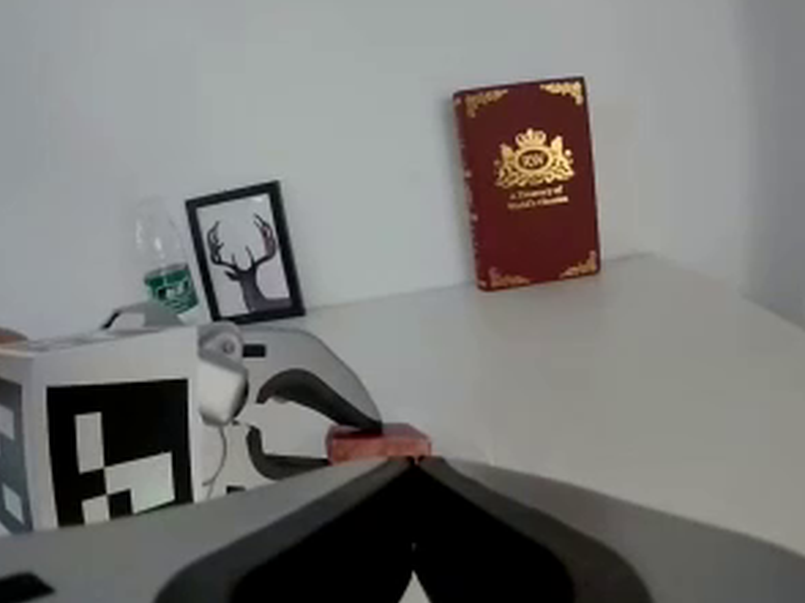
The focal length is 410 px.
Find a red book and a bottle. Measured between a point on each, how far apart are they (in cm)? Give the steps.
Red book: at (519, 137), depth ≈ 51.0 cm
Bottle: at (162, 257), depth ≈ 47.6 cm
Difference in the image plane ≈ 48.3 cm
Depth difference = 51.0 − 47.6 = 3.4 cm
Distance = √(difference in the image plane² + depth difference²) = √(48.3² + 3.4²) = 48.4 cm
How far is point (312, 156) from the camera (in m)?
0.549
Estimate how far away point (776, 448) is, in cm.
20.0
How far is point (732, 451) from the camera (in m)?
0.210
